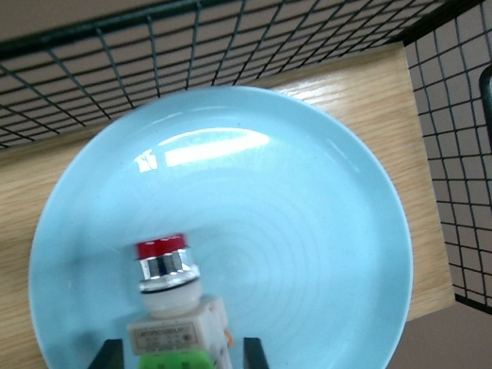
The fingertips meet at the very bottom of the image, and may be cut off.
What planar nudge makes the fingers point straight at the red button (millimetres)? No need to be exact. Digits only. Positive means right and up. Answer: -13, +48
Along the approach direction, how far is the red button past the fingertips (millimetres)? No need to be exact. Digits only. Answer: 11
